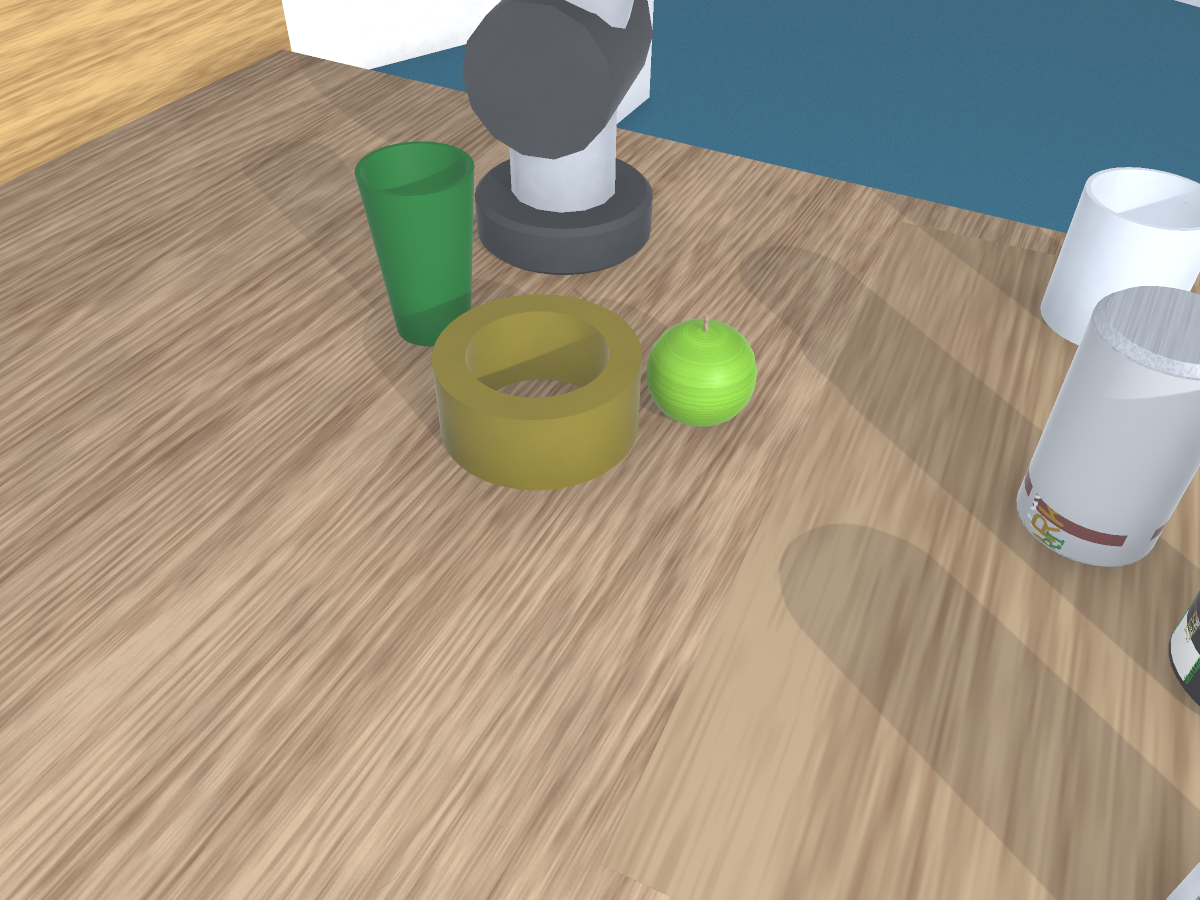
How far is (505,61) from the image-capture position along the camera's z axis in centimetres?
58.5

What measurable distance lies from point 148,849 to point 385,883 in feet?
0.300

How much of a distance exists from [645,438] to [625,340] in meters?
0.055

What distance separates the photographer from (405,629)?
448mm

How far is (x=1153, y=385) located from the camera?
0.407m

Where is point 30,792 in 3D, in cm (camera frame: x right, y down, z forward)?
(-22.3, 13.4, 38.7)

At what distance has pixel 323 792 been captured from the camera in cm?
38.9

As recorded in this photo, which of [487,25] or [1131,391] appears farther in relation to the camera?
[487,25]

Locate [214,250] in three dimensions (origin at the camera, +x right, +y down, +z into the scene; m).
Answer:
(-0.267, -0.138, 0.687)

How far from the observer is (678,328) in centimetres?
53.3

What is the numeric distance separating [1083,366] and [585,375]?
0.849 ft

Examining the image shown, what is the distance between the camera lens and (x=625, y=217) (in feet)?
2.159

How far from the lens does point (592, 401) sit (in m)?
0.494

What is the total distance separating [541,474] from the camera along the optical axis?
507 mm

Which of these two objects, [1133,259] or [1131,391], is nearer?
[1131,391]

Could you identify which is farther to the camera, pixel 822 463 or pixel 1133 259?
pixel 1133 259

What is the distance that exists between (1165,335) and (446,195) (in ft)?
1.159
